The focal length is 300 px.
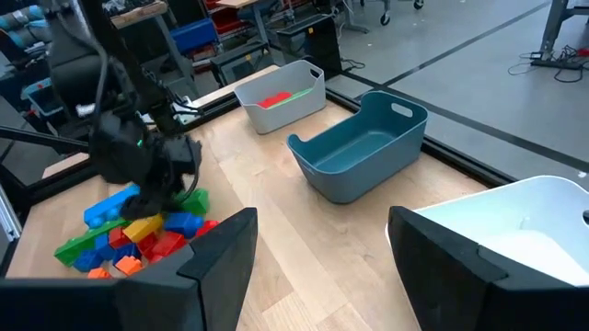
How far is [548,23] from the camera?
85.65 inches

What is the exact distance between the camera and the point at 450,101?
215.3 centimetres

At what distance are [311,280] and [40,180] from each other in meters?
0.73

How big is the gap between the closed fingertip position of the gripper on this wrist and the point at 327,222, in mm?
329

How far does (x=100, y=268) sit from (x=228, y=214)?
0.20m

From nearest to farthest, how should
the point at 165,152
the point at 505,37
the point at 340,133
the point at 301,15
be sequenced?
the point at 165,152
the point at 340,133
the point at 505,37
the point at 301,15

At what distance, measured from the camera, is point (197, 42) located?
11.635ft

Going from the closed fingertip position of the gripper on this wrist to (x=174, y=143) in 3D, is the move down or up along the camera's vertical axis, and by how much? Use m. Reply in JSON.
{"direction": "up", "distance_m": 0.055}

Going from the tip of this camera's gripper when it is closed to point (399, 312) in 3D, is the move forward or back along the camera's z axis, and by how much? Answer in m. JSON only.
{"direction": "forward", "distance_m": 0.204}

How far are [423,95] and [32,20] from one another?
9.402ft

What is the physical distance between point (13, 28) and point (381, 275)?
2861mm

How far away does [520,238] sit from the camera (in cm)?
33.7

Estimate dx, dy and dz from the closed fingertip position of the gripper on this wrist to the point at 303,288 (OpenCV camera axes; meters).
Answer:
(-0.002, 0.128, 0.253)

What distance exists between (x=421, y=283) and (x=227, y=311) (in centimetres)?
5.3

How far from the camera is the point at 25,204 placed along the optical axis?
2.170 feet

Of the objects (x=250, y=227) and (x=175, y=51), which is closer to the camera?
(x=250, y=227)

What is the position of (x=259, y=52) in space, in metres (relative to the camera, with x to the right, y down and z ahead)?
(-0.335, -1.046, 2.701)

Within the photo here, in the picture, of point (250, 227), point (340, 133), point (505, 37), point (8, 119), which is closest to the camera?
point (250, 227)

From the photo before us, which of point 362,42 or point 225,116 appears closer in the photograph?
point 225,116

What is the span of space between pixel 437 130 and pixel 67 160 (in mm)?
1940

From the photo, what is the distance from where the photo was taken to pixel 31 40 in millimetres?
2113

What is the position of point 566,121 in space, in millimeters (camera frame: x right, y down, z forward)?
(1586, -271, 1729)

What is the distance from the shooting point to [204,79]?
3.48 m

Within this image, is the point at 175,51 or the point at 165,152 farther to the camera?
the point at 175,51

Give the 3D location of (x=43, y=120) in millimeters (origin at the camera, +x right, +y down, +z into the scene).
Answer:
(-1843, -344, 2153)

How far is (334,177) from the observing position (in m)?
0.40

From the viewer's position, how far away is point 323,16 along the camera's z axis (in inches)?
105.77
